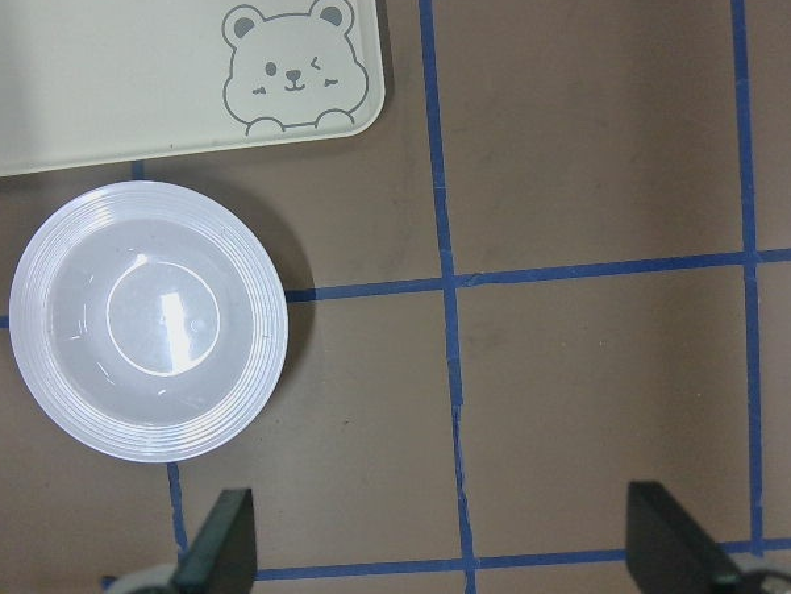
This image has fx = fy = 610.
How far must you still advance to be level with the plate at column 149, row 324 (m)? About 0.345 metres.
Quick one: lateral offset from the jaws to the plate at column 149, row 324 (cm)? Left: 21.3 centimetres.
